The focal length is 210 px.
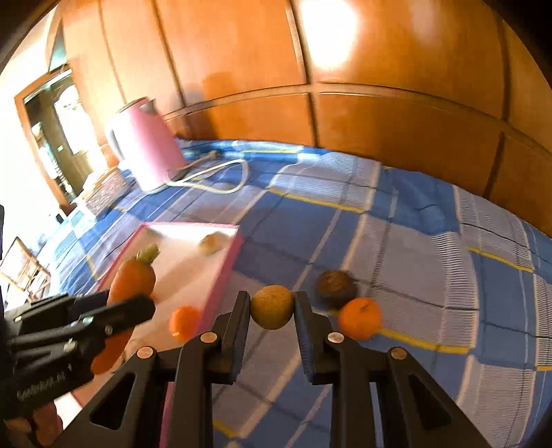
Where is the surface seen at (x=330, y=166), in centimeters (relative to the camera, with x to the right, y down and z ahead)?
(11.2, -14.1, 37.6)

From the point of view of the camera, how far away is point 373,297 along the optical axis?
201 millimetres

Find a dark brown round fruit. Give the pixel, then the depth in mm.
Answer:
(336, 287), 197 mm

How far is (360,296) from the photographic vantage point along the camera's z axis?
206mm

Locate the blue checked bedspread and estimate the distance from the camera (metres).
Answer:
(413, 241), 0.233 metres

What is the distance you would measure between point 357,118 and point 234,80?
0.932 feet

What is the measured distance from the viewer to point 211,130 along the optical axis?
1.687ft

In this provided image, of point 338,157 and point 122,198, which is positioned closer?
point 338,157

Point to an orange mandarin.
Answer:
[359, 318]

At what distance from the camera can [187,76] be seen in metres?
0.41

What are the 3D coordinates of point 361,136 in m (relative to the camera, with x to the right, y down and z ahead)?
(0.173, -0.200, 0.348)

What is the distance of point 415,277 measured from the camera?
20.1 centimetres

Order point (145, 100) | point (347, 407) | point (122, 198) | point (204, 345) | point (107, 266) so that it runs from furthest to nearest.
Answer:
point (122, 198) > point (145, 100) > point (107, 266) > point (204, 345) > point (347, 407)

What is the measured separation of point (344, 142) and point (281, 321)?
1.265 ft

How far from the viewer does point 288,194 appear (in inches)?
13.63

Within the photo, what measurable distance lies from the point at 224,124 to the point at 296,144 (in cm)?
20.3

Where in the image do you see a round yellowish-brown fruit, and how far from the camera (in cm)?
(272, 306), 11.4 cm

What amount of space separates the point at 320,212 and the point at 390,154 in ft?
0.67

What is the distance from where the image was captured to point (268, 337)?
192mm

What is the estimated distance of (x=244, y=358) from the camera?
17.9 cm

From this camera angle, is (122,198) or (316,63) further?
(122,198)
